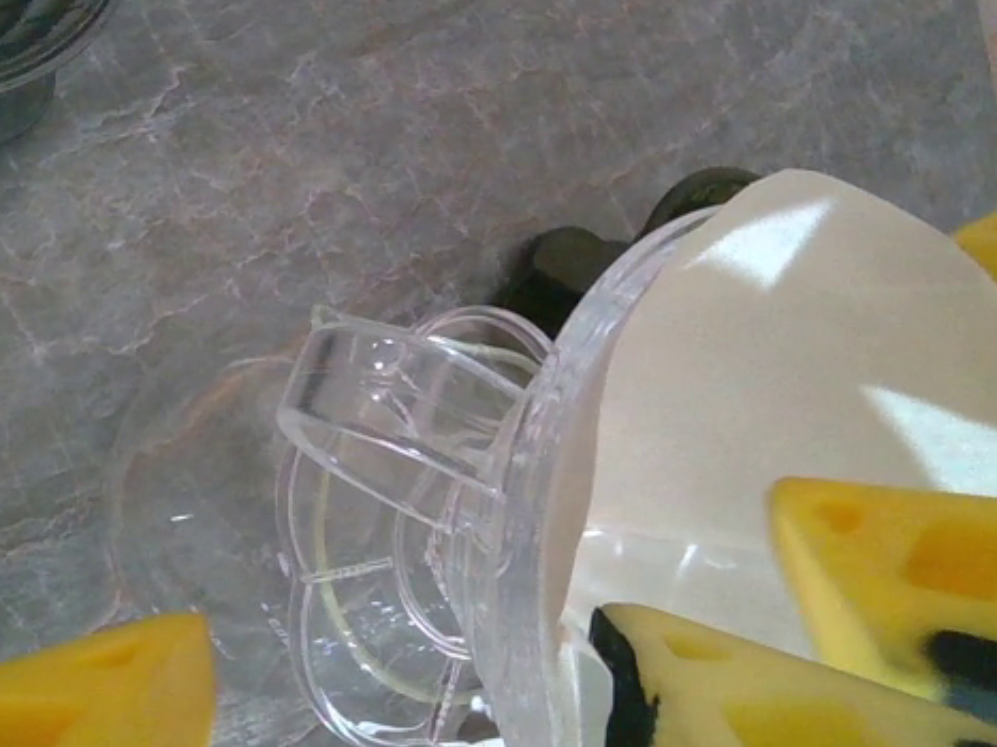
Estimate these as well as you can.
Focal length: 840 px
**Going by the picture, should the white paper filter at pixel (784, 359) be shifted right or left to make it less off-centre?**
left

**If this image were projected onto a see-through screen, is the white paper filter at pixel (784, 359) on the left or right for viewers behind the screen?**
left

